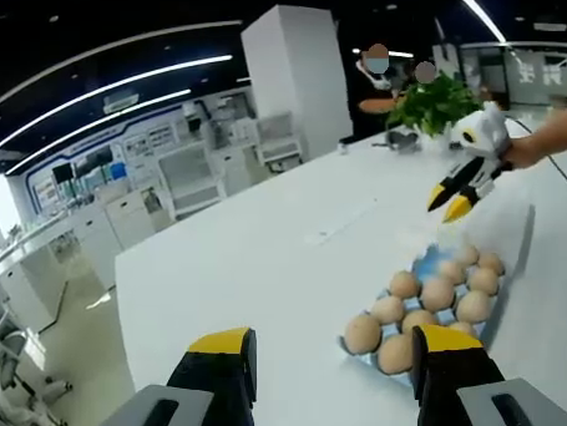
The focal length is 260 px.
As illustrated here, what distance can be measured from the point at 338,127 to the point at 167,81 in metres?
4.275

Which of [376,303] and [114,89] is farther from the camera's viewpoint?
[114,89]

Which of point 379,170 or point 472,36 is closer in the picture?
point 379,170

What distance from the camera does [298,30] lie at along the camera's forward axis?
2959 millimetres

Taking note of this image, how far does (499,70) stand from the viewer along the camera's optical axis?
12.663 ft

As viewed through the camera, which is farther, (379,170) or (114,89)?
(114,89)

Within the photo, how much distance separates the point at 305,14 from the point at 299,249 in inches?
146.35

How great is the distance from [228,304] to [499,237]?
51.4 centimetres

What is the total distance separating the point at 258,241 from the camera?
652mm

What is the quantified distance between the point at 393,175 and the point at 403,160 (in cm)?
17.8

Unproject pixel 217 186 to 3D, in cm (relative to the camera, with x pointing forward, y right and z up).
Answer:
(206.7, -53.1, 20.9)

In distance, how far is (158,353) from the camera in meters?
0.367

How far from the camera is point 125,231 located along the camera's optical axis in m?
2.169

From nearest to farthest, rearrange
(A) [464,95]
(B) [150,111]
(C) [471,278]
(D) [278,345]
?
(C) [471,278] → (D) [278,345] → (A) [464,95] → (B) [150,111]

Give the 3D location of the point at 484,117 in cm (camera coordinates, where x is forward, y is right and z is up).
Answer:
(29.5, 29.6, 14.6)

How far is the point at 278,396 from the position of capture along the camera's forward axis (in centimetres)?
25.9

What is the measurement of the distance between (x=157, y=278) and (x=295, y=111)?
310.6 cm

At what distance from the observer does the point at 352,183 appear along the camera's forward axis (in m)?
0.842

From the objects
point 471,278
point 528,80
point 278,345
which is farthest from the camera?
point 528,80

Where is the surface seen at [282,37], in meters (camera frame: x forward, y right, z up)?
(2.924, -0.105, 2.272)

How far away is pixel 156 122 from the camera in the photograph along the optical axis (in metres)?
6.125

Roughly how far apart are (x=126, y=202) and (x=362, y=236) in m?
2.301

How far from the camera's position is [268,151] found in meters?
2.993
